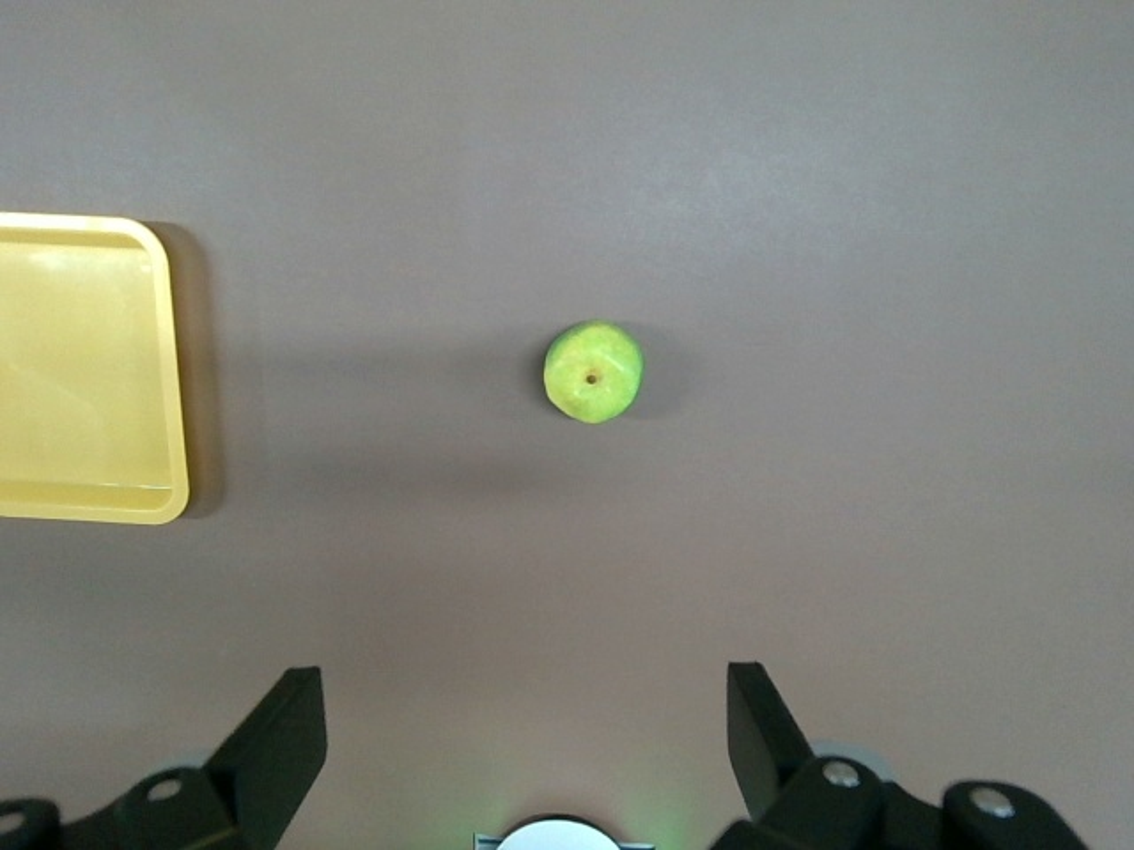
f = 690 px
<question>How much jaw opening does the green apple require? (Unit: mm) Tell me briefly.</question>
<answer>75 millimeters</answer>
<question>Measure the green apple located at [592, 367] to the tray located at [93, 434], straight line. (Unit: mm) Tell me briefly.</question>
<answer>469 millimeters</answer>
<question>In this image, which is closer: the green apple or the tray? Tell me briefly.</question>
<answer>The green apple is in front.</answer>
